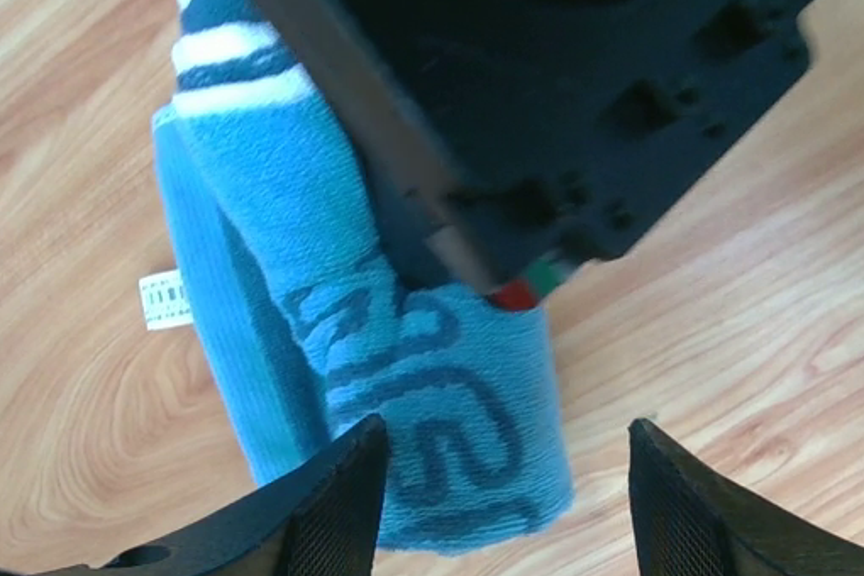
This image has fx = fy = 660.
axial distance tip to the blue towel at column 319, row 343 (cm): 2.1
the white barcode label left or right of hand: left
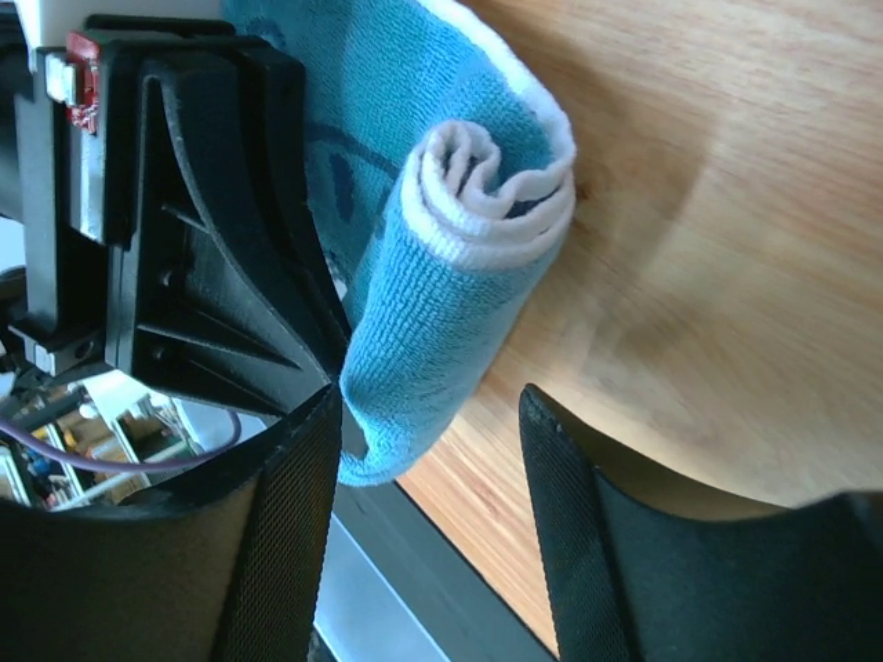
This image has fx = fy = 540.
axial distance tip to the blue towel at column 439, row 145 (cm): 1.3
